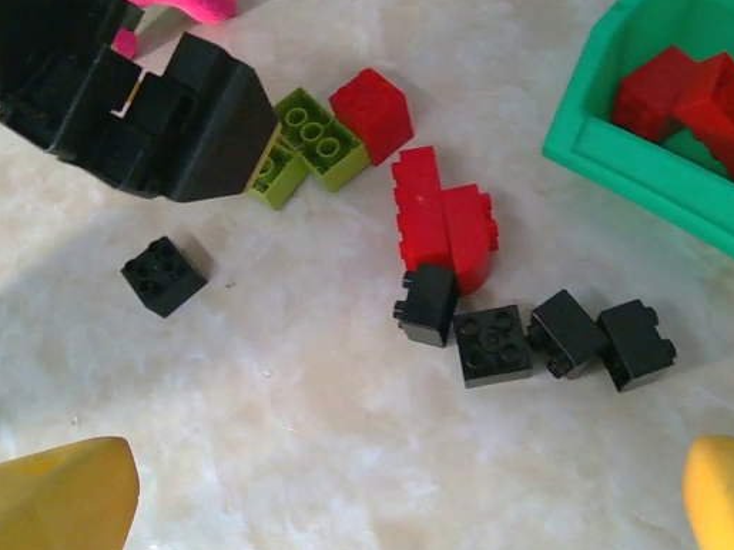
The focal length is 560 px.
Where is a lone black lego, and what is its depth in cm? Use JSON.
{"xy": [166, 277], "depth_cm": 30.4}
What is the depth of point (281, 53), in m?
0.390
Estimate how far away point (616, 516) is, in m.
0.243
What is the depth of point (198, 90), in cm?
20.7
